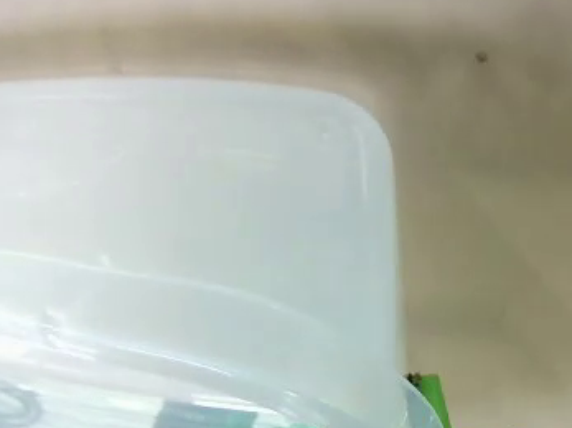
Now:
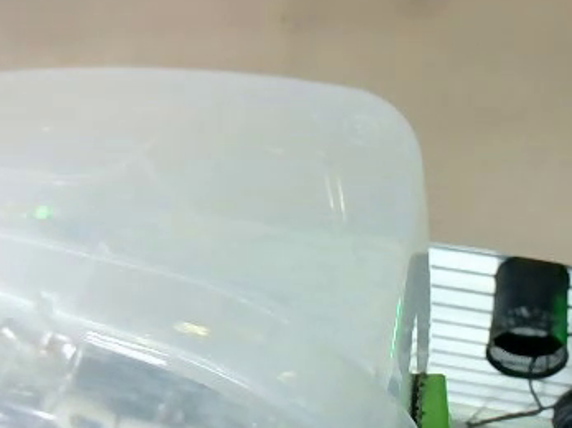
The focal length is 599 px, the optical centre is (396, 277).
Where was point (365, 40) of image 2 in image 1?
out of view
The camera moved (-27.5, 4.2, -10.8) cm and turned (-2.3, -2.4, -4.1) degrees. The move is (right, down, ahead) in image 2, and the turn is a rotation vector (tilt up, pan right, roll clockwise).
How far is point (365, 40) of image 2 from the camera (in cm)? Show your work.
In image 1: out of view, so can't triangulate
Depth ≈ 30.4 cm
